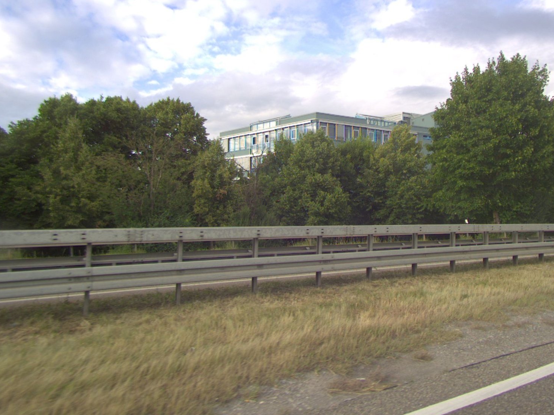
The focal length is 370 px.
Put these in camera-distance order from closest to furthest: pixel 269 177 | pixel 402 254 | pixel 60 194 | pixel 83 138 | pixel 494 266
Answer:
pixel 402 254, pixel 494 266, pixel 60 194, pixel 83 138, pixel 269 177

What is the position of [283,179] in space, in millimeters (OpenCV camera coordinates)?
(708, -2684, 36873)

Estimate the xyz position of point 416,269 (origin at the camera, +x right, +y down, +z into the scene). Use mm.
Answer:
(3432, 1455, 8940)

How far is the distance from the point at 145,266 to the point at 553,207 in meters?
41.6

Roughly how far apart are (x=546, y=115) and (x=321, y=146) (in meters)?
18.7

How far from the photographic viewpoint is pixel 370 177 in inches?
1455

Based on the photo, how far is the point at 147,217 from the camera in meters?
17.8

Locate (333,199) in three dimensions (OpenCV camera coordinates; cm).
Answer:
(508, -75, 3282)

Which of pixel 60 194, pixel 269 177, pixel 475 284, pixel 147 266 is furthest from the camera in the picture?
pixel 269 177

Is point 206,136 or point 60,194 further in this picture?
point 206,136

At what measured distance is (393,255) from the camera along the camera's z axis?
7690mm

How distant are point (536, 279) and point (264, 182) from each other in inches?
1195

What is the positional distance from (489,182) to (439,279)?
928 inches

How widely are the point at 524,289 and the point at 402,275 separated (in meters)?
2.34

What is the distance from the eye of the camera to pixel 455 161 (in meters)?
26.1

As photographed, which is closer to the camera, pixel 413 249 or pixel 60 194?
pixel 413 249

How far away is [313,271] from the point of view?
7351 mm

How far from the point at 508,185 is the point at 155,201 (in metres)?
25.8

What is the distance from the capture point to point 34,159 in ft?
95.3

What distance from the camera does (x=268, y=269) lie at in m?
6.32

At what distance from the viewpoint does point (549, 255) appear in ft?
37.4

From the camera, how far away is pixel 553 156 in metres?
26.8

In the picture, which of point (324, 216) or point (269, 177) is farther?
point (269, 177)
